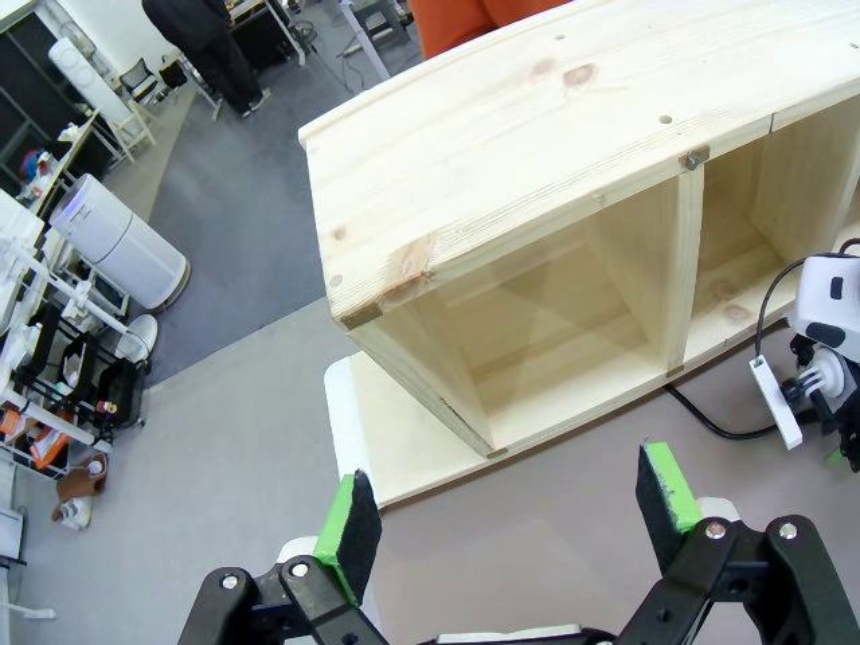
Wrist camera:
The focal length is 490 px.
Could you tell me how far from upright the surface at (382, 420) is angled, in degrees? 88
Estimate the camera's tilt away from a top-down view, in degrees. 37
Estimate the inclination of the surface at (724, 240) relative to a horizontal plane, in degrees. 1
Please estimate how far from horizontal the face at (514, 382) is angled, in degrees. 2
